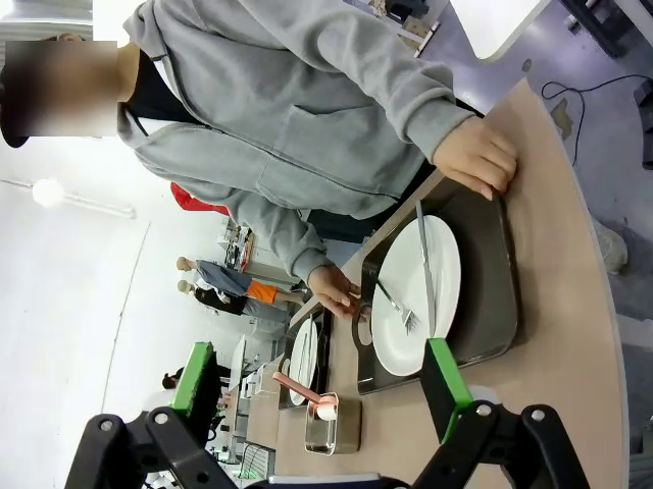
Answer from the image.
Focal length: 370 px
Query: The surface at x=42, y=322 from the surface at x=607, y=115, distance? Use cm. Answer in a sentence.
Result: The real-world distance between the surface at x=42, y=322 and the surface at x=607, y=115 is approximately 514.7 cm.
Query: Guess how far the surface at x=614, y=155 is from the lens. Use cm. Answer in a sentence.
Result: The estimated depth of the surface at x=614, y=155 from the camera is 92.7 cm.
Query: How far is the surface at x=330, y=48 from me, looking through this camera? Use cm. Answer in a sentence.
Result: The camera is separated from the surface at x=330, y=48 by 46.8 cm.
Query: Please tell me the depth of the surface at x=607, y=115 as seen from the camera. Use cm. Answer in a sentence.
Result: Judging by eye, the surface at x=607, y=115 is 95.7 cm from the camera.
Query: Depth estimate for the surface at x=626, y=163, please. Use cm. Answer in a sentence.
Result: The distance between the lens and the surface at x=626, y=163 is 87.7 cm.
